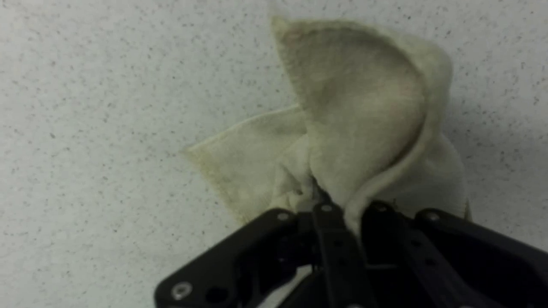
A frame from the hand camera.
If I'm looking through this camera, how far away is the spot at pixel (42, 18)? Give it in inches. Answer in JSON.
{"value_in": 5.9}

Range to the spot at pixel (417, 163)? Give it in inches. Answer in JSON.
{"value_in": 5.4}

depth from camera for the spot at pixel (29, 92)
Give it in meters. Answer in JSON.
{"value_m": 0.165}

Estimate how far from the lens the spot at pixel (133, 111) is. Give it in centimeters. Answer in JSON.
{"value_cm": 17.0}

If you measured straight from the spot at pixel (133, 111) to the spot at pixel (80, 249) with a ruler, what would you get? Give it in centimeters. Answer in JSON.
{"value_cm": 11.0}

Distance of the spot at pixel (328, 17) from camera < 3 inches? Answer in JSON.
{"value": false}

